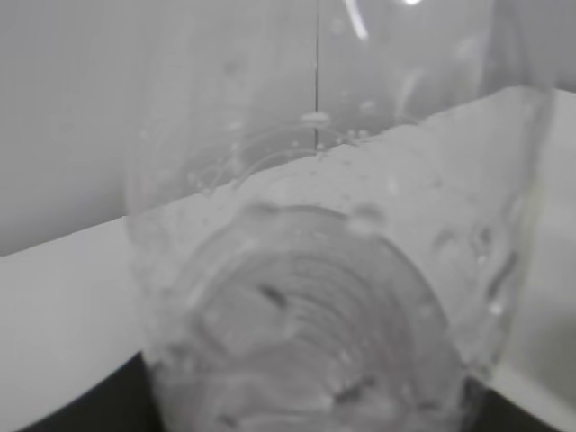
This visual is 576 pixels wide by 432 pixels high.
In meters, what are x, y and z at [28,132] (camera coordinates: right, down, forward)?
(-0.173, -0.046, 0.293)

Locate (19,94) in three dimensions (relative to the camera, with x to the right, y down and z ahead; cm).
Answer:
(-17.0, -6.8, 28.0)

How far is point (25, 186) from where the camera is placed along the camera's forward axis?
0.306 m

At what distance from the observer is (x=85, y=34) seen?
0.289 metres

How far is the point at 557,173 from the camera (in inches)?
16.90

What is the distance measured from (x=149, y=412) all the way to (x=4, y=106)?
0.909 feet

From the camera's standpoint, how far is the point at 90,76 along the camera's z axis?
302 mm

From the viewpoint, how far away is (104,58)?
0.303 meters

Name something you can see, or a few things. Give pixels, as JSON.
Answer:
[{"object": "bottle", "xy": [307, 270]}]

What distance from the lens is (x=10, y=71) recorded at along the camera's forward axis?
0.887 ft

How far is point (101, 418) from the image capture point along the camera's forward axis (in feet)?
0.218

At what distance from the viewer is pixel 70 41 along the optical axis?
28.5cm
